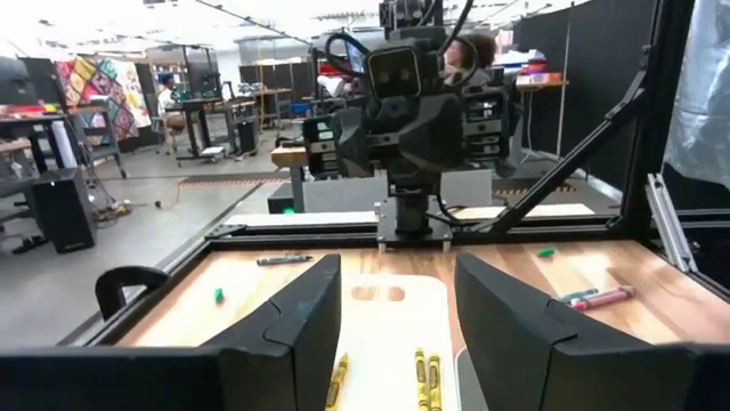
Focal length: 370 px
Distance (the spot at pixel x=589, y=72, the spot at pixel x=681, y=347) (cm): 388.7
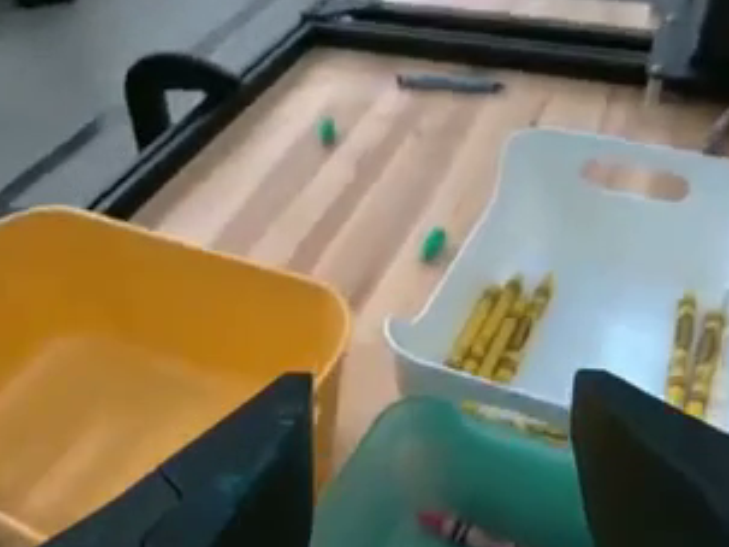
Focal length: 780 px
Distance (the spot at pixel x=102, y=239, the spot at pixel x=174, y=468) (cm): 33.9
